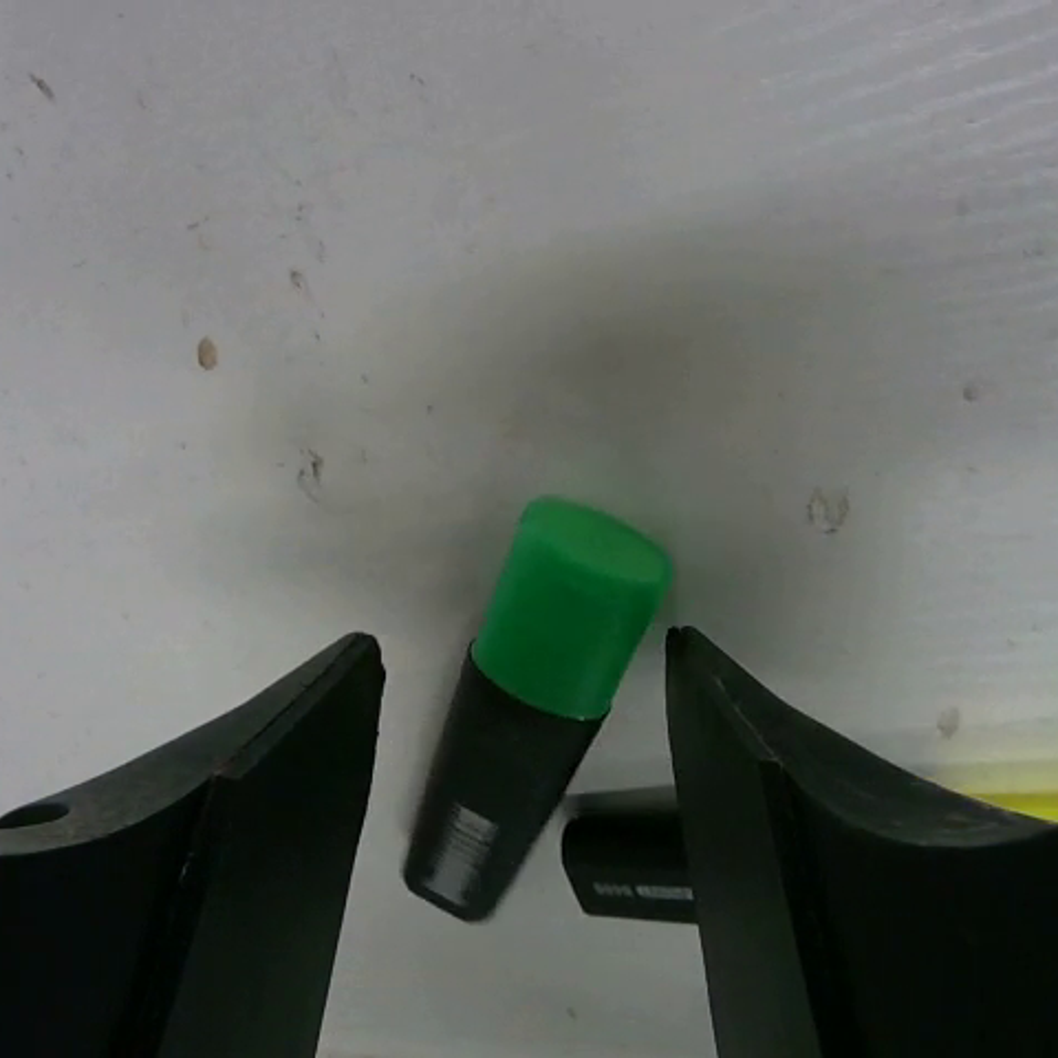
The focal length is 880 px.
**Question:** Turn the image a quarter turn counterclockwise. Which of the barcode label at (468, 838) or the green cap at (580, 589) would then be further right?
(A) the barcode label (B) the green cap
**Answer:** A

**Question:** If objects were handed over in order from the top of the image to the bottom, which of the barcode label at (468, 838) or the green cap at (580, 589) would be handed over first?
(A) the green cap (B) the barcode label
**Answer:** A

